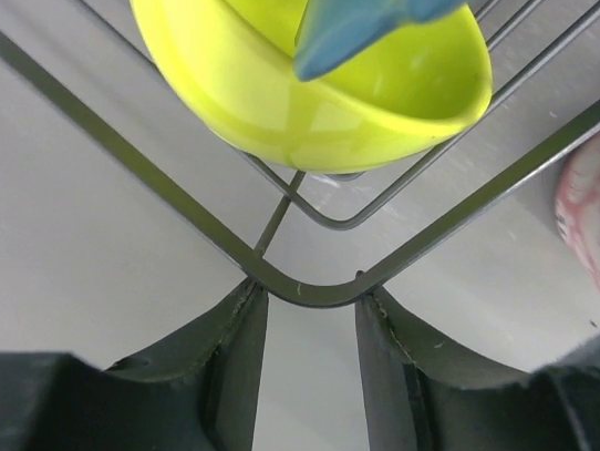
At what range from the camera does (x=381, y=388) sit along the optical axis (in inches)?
3.40

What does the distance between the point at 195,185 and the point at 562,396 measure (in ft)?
0.752

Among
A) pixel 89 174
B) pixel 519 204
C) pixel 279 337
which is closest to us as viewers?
pixel 519 204

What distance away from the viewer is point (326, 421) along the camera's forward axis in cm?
30.2

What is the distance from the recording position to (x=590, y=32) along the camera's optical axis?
6.84 inches

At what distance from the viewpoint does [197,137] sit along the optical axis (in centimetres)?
23.1

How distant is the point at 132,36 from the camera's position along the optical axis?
0.216 metres

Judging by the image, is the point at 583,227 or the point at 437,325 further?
the point at 437,325

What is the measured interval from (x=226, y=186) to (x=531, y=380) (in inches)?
8.53

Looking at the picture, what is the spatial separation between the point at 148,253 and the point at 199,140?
0.085m

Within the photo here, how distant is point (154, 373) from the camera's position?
6.6cm

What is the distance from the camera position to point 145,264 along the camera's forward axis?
0.275 meters

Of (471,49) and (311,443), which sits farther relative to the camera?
(311,443)

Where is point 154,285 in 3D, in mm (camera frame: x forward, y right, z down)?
(281, -94, 39)

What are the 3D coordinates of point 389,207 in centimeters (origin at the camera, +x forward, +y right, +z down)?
(22.5, 4.6, -0.9)

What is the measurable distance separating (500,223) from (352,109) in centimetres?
15.7

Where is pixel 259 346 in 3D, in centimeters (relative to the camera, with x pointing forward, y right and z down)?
(12.5, -1.2, 3.5)

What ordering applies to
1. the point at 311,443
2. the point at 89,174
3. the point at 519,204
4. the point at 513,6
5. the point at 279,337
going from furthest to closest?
1. the point at 311,443
2. the point at 279,337
3. the point at 89,174
4. the point at 519,204
5. the point at 513,6

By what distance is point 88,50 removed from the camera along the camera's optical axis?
0.223 meters

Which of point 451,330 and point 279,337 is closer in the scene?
point 451,330

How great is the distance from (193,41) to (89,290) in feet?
0.827

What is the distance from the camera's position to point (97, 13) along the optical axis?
215 mm

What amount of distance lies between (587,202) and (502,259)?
5.9 centimetres
